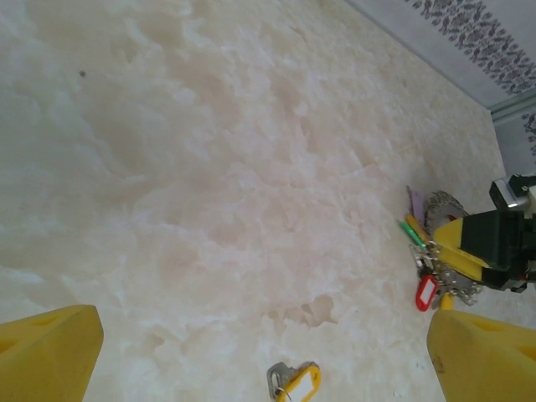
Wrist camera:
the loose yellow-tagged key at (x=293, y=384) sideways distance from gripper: 0.023 meters right
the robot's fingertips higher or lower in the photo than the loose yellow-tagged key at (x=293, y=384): Higher
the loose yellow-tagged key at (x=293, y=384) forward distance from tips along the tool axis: 0.098 meters
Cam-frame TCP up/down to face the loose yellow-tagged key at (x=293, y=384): Down
